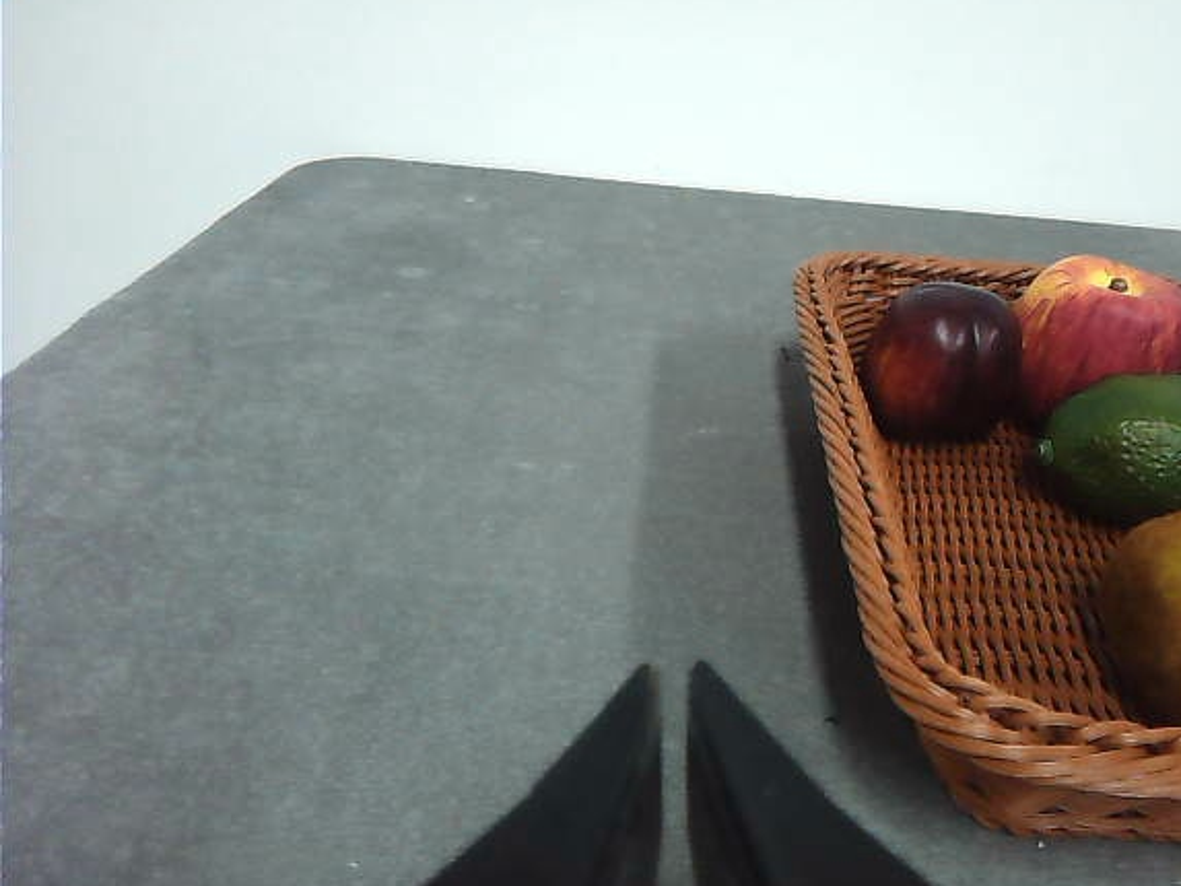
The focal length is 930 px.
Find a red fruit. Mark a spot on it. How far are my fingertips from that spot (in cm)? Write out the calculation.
Where the fingertips would meet: at (682, 691), depth ≈ 12.3 cm
Red fruit: at (940, 363), depth ≈ 36.3 cm
Forward = object depth - fingertip depth = 36.3 - 12.3 = 24.0 cm
Right of the fingertips ≈ 10.2 cm
Down from the fingertips ≈ -7.0 cm
Distance = √(forward² + right² + down²) = √(24.0² + 10.2² + (-7.0)²) = 27.0 cm
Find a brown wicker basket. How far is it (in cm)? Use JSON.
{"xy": [973, 567], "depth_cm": 32.4}
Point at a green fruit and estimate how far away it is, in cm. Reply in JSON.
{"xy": [1138, 446], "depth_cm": 32.6}
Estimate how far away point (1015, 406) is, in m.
0.403
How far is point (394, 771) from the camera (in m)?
0.246
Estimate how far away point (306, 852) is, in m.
0.224
